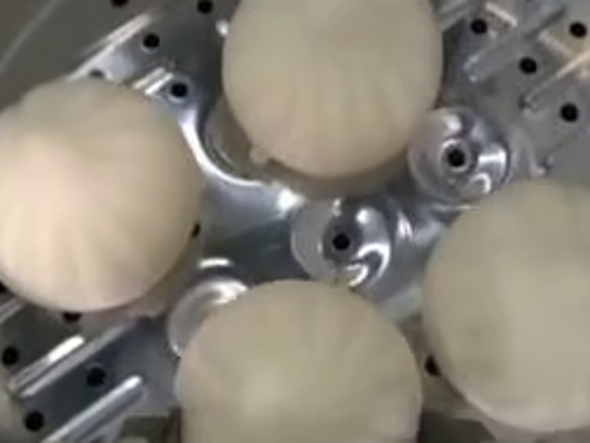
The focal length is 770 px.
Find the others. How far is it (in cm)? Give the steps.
Location: (83, 191)
Opposite edges: (29, 92), (134, 302)
Size in pixels = √((134 - 29)² + (302 - 92)²) = 235 px
True size ≈ 7.4 cm
Distance from the camera = focal length × true size / size in pixels = 770 × 7.4 / 235 = 24.2 cm
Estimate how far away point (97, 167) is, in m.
0.233
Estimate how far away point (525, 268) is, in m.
0.213
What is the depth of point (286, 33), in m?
0.239
